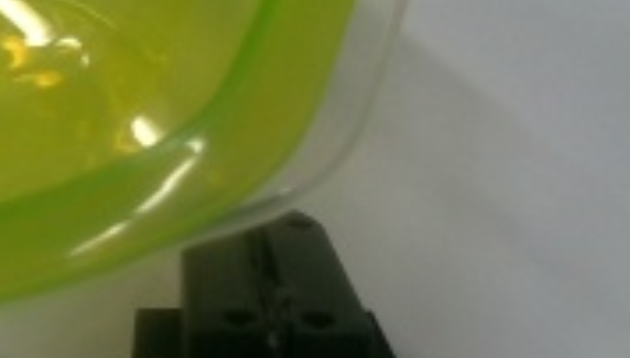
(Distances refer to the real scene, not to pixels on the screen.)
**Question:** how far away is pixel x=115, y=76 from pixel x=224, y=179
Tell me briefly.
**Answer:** Close to 1.1 inches.

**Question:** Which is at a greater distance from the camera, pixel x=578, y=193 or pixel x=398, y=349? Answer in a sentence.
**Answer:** Pixel x=578, y=193 is more distant.

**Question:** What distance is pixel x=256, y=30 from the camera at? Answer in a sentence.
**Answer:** It's roughly 5.4 inches from the lens.

